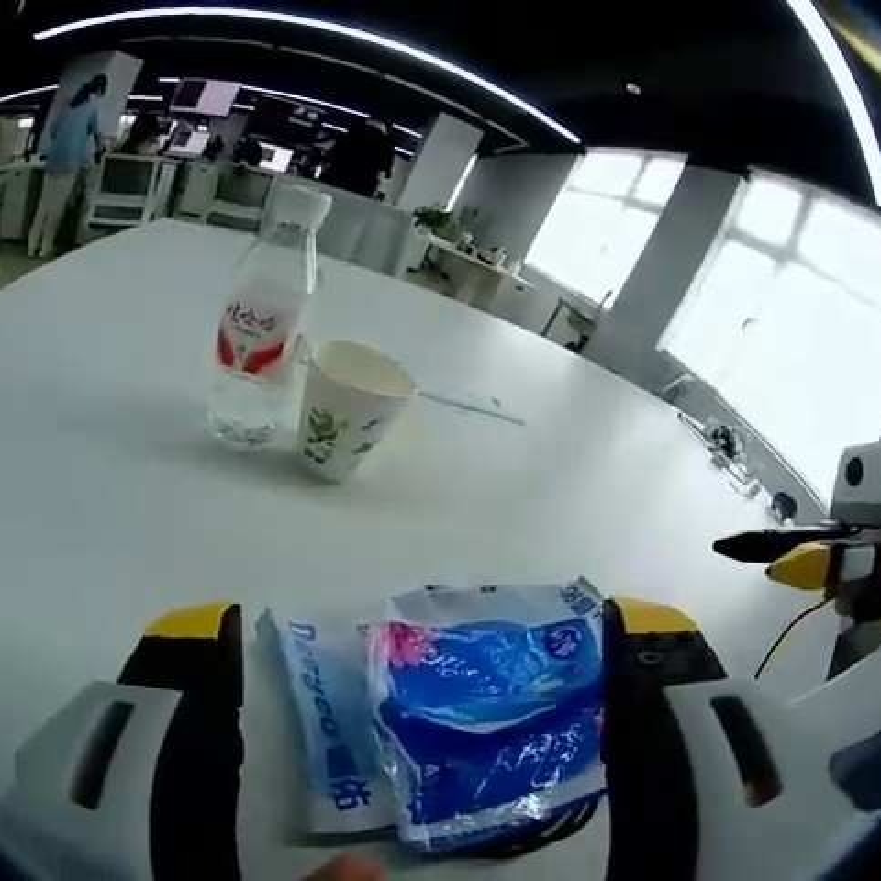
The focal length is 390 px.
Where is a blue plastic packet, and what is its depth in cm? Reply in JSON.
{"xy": [465, 725], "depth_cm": 10.8}
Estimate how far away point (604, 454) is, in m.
0.546
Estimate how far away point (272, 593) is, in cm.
17.9
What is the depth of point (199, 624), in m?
0.082
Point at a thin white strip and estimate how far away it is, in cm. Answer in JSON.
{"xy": [468, 406], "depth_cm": 46.8}
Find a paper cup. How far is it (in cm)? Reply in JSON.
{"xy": [345, 408], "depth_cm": 22.8}
